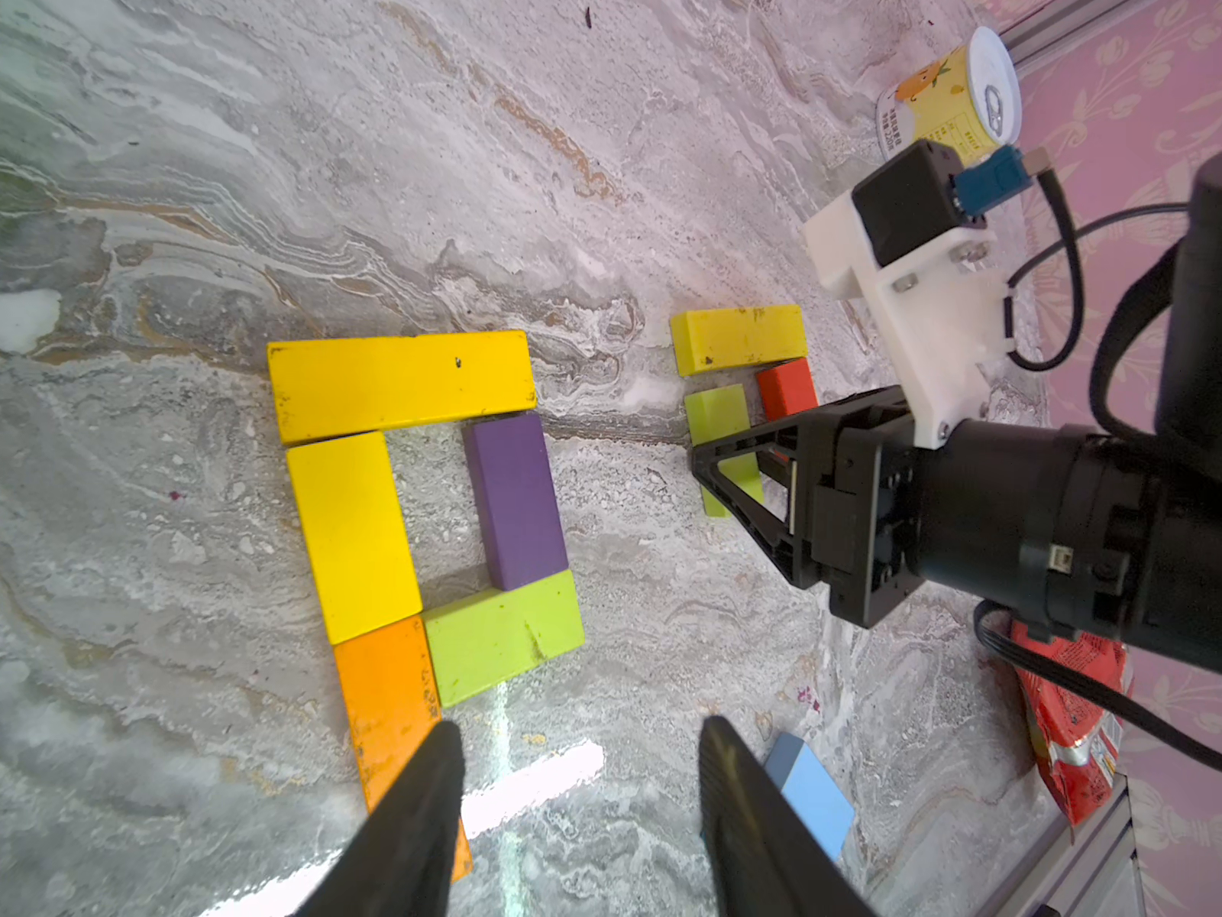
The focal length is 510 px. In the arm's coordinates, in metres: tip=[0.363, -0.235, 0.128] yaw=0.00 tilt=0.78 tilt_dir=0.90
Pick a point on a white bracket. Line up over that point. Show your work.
White bracket: at (932, 300)
Going straight down, the gripper lands at: (433, 636)
Error right in the picture ≈ 0.143 m
Error up in the picture ≈ 0.108 m
Picture right, in the arm's axes = (cos(yaw), sin(yaw)) = (cos(0.00), sin(0.00)) = (1.000, 0.000)
Picture up, in the arm's axes = (-sin(yaw), cos(yaw)) = (0.000, 1.000)
Move = error right × picture right + error up × picture up = 0.143 × (1.000, 0.000) + 0.108 × (0.000, 1.000) = (0.143, 0.108) m
New position = tip + move = (0.363, -0.235) + (0.143, 0.108) = (0.506, -0.127) m
Distance to move = √(0.143² + 0.108²) = 0.179 m
Lined up already (within 0.02 m)? 0.179 ≥ 0.02, so no
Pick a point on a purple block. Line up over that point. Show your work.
Purple block: at (514, 494)
Going straight down, the gripper lands at: (433, 636)
Error right in the picture ≈ 0.029 m
Error up in the picture ≈ 0.047 m
Picture right, in the arm's axes = (cos(yaw), sin(yaw)) = (cos(0.00), sin(0.00)) = (1.000, 0.000)
Picture up, in the arm's axes = (-sin(yaw), cos(yaw)) = (0.000, 1.000)
Move = error right × picture right + error up × picture up = 0.029 × (1.000, 0.000) + 0.047 × (0.000, 1.000) = (0.029, 0.047) m
New position = tip + move = (0.363, -0.235) + (0.029, 0.047) = (0.392, -0.188) m
Distance to move = √(0.029² + 0.047²) = 0.055 m
Lined up already (within 0.02 m)? 0.055 ≥ 0.02, so no
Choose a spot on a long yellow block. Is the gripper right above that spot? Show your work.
Long yellow block: at (351, 383)
Going straight down, the gripper lands at: (433, 636)
Error right in the picture ≈ -0.030 m
Error up in the picture ≈ 0.080 m
Picture right, in the arm's axes = (cos(yaw), sin(yaw)) = (cos(0.00), sin(0.00)) = (1.000, 0.000)
Picture up, in the arm's axes = (-sin(yaw), cos(yaw)) = (0.000, 1.000)
Move = error right × picture right + error up × picture up = -0.030 × (1.000, 0.000) + 0.080 × (0.000, 1.000) = (-0.030, 0.080) m
New position = tip + move = (0.363, -0.235) + (-0.030, 0.080) = (0.333, -0.155) m
Distance to move = √((-0.030)² + 0.080²) = 0.085 m
Lined up (within 0.02 m)? 0.085 ≥ 0.02, so no
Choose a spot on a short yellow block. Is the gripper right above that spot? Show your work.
Short yellow block: at (722, 338)
Going straight down, the gripper lands at: (433, 636)
Error right in the picture ≈ 0.144 m
Error up in the picture ≈ 0.123 m
Picture right, in the arm's axes = (cos(yaw), sin(yaw)) = (cos(0.00), sin(0.00)) = (1.000, 0.000)
Picture up, in the arm's axes = (-sin(yaw), cos(yaw)) = (0.000, 1.000)
Move = error right × picture right + error up × picture up = 0.144 × (1.000, 0.000) + 0.123 × (0.000, 1.000) = (0.144, 0.123) m
New position = tip + move = (0.363, -0.235) + (0.144, 0.123) = (0.507, -0.112) m
Distance to move = √(0.144² + 0.123²) = 0.189 m
Lined up (within 0.02 m)? 0.189 ≥ 0.02, so no
